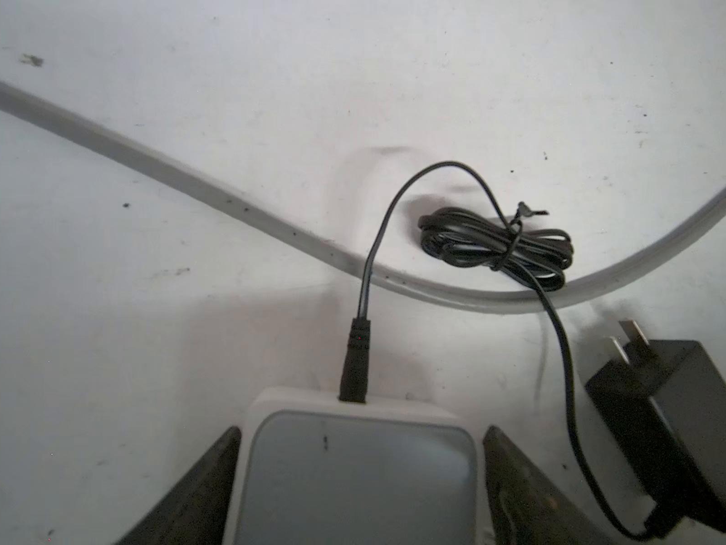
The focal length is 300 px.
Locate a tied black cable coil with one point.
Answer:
(494, 245)

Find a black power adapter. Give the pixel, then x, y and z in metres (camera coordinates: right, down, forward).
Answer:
(692, 424), at (0.111, 0.048, 0.104)

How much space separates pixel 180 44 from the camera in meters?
0.115

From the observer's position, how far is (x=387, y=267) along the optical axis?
0.383 feet

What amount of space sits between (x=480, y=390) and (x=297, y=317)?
0.237ft

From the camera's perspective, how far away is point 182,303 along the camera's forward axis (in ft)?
0.329

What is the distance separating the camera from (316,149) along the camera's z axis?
119 mm

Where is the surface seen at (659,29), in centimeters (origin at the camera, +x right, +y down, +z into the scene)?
(17.7, -13.5, 17.9)

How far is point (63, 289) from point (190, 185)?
0.048 m

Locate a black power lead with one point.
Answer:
[352,363]

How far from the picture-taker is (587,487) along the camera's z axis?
0.119 metres

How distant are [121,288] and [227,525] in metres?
0.073

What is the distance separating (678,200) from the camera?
0.157 metres

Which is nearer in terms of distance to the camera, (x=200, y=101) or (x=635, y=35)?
(x=200, y=101)

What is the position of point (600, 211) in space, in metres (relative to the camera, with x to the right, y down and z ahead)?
(0.113, -0.027, 0.144)

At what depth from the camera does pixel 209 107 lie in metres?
0.113

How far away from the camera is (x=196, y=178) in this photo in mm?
108

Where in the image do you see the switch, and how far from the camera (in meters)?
(352, 472), 0.074 meters

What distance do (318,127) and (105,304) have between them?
0.093 metres

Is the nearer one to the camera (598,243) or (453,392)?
(453,392)
